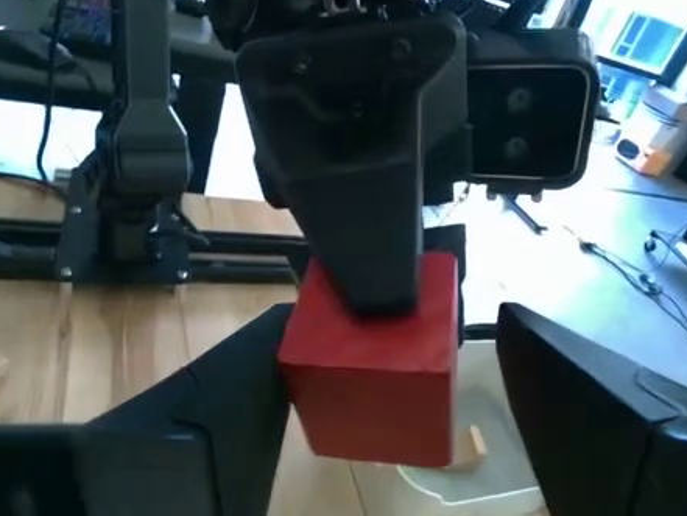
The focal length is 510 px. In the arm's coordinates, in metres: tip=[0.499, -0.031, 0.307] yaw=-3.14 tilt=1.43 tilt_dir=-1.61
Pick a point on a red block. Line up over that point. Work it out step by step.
Red block: pixel (369, 356)
Going straight down, the gripper lands at: (404, 323)
Error right in the picture: about -0.010 m
Error up in the picture: about -0.017 m
Picture right, in the arm's axes = (cos(yaw), sin(yaw)) = (cos(-3.14), sin(-3.14)) = (-1.000, -0.002)
Picture up, in the arm's axes = (-sin(yaw), cos(yaw)) = (0.002, -1.000)
Move = error right * picture right + error up * picture up = -0.010 * (-1.000, -0.002) + (-0.017) * (0.002, -1.000) = (0.010, 0.017) m
Target = tip + move = (0.499, -0.031) + (0.010, 0.017) = (0.509, -0.014) m
Length of the move = sqrt(0.010^2 + 0.017^2) = 0.01972 m
Already lined up (within 0.02 m)? 0.01972 < 0.02, so yes
